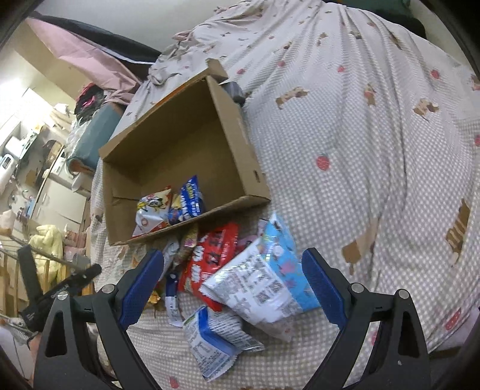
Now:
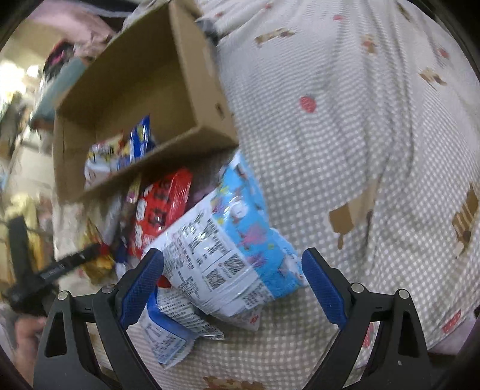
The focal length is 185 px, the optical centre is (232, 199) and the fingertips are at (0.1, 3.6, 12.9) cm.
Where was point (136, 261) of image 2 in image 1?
[187, 293]
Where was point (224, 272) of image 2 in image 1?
[268, 292]
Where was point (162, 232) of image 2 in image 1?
[218, 269]
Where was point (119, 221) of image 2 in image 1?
[173, 261]
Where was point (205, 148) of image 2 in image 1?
[247, 206]
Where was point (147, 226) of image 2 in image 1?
[204, 265]
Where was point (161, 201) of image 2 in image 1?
[215, 247]
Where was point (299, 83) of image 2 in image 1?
[315, 143]
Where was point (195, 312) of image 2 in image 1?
[242, 328]
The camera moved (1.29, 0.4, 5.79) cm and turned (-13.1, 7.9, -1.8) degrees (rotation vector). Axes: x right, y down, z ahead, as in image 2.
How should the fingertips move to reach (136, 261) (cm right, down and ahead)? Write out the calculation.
Match in image 1: (187, 293)
Lens distortion: too large to triangulate
Depth by eye: about 21.1 cm
Right of the camera: about -12.8 cm
Down from the camera: about 8.2 cm
From the fingertips = (right, down, depth) - fingertips = (-12.8, 8.2, 21.1) - (0.1, 3.6, 12.9) = (-12.9, 4.6, 8.2) cm
Between the fingers? no
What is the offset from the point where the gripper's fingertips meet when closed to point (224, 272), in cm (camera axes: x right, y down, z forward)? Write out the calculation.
Match in image 1: (268, 292)
Lens distortion: too large to triangulate
Depth by eye: about 9.9 cm
Right of the camera: about -0.5 cm
Down from the camera: about 4.1 cm
From the fingertips = (right, down, depth) - fingertips = (-0.5, 4.1, 9.9) - (0.1, 3.6, 12.9) = (-0.6, 0.5, -3.0) cm
Between the fingers? maybe
